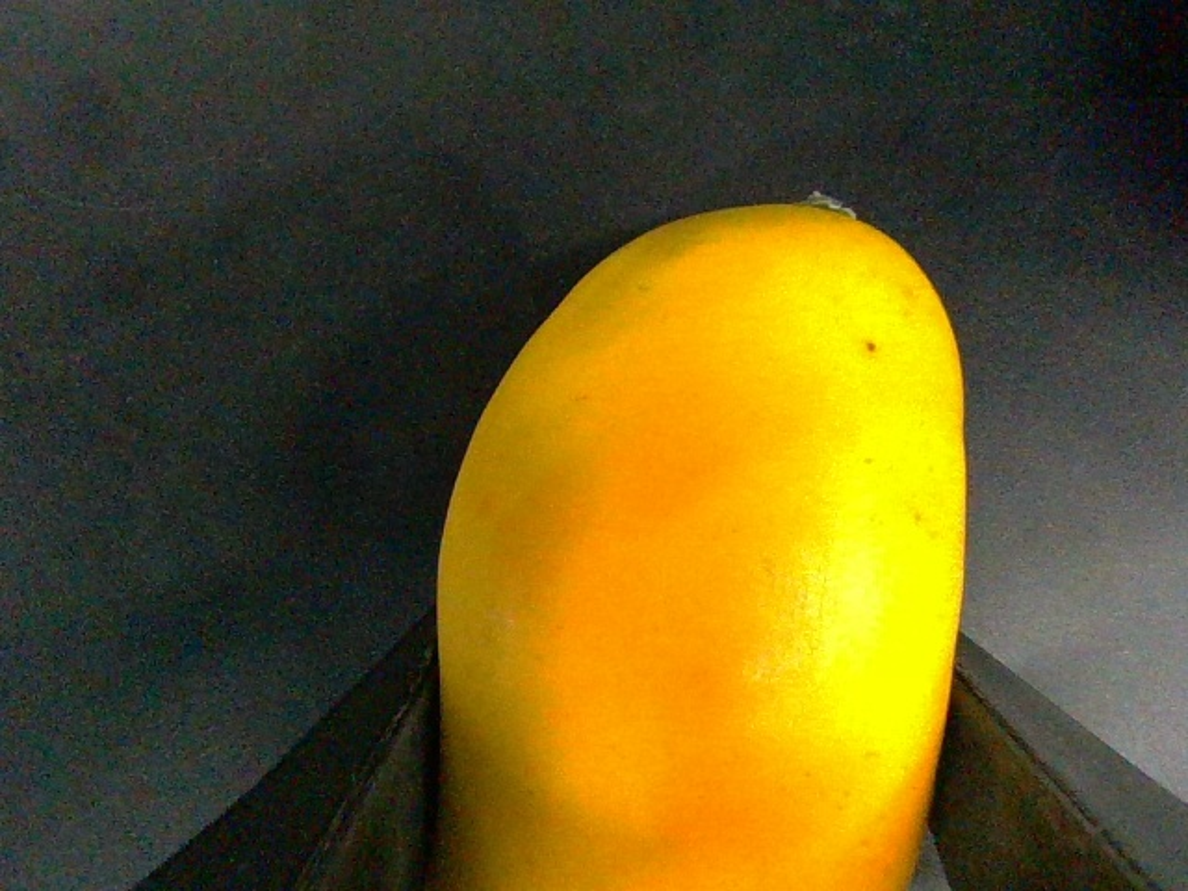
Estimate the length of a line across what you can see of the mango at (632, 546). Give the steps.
Physical size ≈ 5.4 cm
Edges: (442, 541), (962, 555)
Size in the image = √((962 − 442)² + (555 − 541)²) = 520 px
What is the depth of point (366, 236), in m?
0.132
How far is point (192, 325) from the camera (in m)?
0.133
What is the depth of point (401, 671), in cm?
7.8
